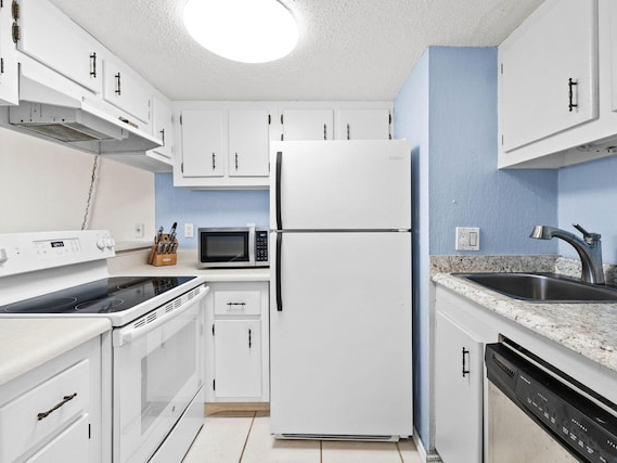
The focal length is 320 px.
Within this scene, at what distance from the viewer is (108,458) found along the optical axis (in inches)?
45.4

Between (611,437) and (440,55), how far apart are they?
1.67 m

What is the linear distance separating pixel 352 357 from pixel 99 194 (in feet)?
6.19

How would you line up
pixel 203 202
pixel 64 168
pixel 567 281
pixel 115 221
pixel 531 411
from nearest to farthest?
1. pixel 531 411
2. pixel 567 281
3. pixel 64 168
4. pixel 115 221
5. pixel 203 202

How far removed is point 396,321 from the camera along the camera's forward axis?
1740mm

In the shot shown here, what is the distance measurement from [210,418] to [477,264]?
1.88 metres

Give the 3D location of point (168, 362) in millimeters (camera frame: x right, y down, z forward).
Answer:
(-675, 636, 1600)

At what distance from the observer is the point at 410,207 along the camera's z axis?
5.69 ft

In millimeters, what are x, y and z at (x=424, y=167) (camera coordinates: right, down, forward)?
(622, -342, 1694)

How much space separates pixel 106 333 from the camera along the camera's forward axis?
1.17m

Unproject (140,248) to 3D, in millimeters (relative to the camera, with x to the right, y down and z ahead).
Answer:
(-1283, 132, 2540)

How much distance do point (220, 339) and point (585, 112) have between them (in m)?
2.12

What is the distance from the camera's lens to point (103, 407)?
1.15 metres

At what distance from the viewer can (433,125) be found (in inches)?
64.4

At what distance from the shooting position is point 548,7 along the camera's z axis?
1256mm

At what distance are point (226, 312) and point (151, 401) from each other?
702 mm

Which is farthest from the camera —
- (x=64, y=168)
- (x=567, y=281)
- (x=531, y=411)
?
(x=64, y=168)

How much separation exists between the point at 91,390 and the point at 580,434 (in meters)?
1.37

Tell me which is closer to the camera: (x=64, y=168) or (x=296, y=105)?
(x=64, y=168)

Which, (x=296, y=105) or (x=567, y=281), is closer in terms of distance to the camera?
(x=567, y=281)

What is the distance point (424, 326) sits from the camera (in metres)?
1.69

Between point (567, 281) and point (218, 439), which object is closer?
point (567, 281)

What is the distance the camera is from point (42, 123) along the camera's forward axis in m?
1.35
